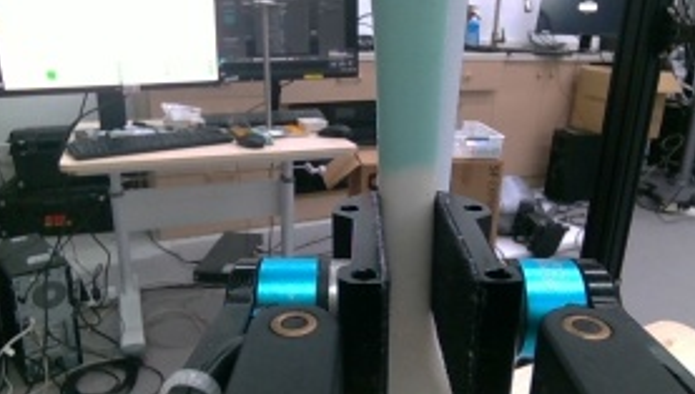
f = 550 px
**Question:** Given the utensil located at column 412, row 66 and the point at column 671, row 367, return the one closer to the camera. Return JSON.
**Answer:** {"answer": "point at column 671, row 367"}

**Question:** Tell me the distance from the viewpoint to the point at column 206, row 254. Answer in m. Return JSON.
**Answer:** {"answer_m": 2.36}

**Question:** Under 2.2 metres from the camera, the point at column 309, row 136? Return JSON.
**Answer:** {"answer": true}

**Question:** Tell me which of the point at column 626, row 277 and the point at column 136, row 149 is more distant from the lens. Return JSON.
**Answer:** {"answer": "point at column 626, row 277"}

**Question:** What's the extra depth of the point at column 79, row 390 beyond the point at column 350, row 314? Answer in m. Return JSON.
**Answer:** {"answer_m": 1.40}

**Question:** distance from the point at column 309, row 136 to the utensil located at column 412, row 66? Answer in m. Return JSON.
**Answer:** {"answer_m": 1.64}

**Question:** Any idea how far the point at column 206, row 254 is from the point at column 671, row 367? Answer in m. Return JSON.
**Answer:** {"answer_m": 2.40}

